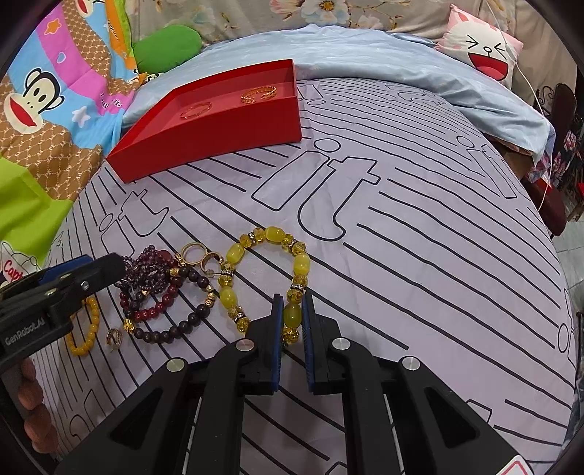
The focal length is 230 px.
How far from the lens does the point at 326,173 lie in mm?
183

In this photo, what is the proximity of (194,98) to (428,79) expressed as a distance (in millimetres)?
464

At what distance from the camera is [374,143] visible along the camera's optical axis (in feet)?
0.66

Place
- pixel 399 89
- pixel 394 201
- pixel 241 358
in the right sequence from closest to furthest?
pixel 241 358 < pixel 394 201 < pixel 399 89

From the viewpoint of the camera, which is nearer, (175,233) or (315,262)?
(315,262)

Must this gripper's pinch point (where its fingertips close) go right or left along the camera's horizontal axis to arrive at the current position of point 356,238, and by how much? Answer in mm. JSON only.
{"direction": "right", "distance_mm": 41}

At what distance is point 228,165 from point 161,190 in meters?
0.08

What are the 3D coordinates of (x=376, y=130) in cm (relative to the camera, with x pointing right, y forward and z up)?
(9.1, 21.3, 12.6)

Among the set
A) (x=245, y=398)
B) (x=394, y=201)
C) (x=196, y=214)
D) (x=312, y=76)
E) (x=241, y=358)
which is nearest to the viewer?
(x=241, y=358)

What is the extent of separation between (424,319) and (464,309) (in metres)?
0.03

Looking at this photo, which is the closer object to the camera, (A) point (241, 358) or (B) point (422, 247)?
(A) point (241, 358)

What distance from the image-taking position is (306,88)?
30.6 cm

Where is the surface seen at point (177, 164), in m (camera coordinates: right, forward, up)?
(-0.131, 0.222, 0.093)

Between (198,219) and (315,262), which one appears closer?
(315,262)

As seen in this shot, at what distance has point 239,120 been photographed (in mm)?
185

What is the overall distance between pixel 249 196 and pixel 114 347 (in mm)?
168

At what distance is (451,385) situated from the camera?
0.09 m

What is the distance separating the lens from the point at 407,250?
135 mm

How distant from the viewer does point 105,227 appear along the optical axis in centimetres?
19.7

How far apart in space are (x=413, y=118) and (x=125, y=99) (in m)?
0.69

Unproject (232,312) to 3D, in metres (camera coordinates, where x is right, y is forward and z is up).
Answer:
(-0.036, 0.129, -0.040)

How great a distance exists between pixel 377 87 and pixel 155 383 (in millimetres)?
437

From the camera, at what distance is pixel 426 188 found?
0.16 metres

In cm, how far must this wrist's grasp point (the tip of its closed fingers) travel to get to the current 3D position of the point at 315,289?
1.7

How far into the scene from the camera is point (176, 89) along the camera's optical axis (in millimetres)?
322

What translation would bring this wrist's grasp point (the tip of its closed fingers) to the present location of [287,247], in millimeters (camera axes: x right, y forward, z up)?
(-5, 20, 35)

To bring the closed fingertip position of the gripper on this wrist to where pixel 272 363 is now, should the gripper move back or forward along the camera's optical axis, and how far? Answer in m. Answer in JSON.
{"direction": "back", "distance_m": 0.057}
